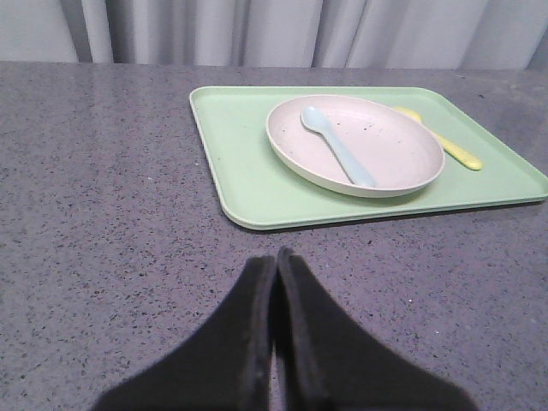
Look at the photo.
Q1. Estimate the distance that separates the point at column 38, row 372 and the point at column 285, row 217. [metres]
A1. Roughly 0.217 m in a straight line.

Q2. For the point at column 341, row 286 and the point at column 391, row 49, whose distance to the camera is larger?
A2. Probably the point at column 391, row 49.

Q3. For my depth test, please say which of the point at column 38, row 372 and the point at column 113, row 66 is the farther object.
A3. I'd go with the point at column 113, row 66.

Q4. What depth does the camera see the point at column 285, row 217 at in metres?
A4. 0.384 m.

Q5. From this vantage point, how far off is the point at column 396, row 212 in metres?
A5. That's 0.395 m.

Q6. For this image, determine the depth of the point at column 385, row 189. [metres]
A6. Depth: 0.390 m.

